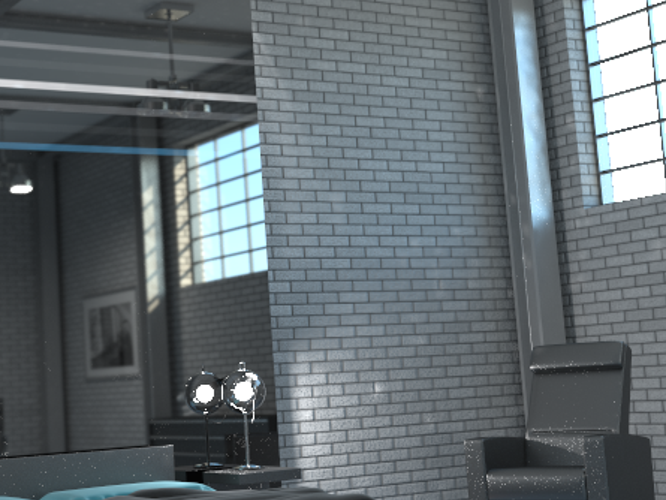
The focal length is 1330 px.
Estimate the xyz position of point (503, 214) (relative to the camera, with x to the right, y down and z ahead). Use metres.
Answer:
(1.17, -0.25, 9.35)

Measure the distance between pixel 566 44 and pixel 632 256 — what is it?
1548 millimetres

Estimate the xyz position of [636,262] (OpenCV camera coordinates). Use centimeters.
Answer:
(192, 7, 871)

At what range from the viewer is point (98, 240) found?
7.39 m

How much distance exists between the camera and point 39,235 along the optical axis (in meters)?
7.19

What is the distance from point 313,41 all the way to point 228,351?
216 centimetres

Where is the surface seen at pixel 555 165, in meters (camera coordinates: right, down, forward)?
(1.52, -0.58, 9.29)

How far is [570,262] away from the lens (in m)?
9.18

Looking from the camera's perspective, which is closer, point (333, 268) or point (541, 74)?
point (333, 268)

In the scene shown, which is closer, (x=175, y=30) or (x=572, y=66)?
(x=175, y=30)

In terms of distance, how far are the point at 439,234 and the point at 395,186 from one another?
1.50 feet

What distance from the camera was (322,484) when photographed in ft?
27.0

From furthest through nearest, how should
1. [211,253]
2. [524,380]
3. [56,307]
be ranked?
[524,380], [211,253], [56,307]

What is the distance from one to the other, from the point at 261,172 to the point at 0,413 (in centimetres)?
219

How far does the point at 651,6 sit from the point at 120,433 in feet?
14.5

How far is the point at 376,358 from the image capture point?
8577 mm

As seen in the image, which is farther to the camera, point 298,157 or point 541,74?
point 541,74

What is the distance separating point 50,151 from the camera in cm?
728

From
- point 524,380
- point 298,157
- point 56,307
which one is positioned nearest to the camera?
point 56,307

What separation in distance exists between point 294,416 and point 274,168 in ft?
5.05

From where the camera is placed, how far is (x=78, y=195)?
7353 millimetres

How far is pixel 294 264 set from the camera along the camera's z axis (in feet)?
27.3

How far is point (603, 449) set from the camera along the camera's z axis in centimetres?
679
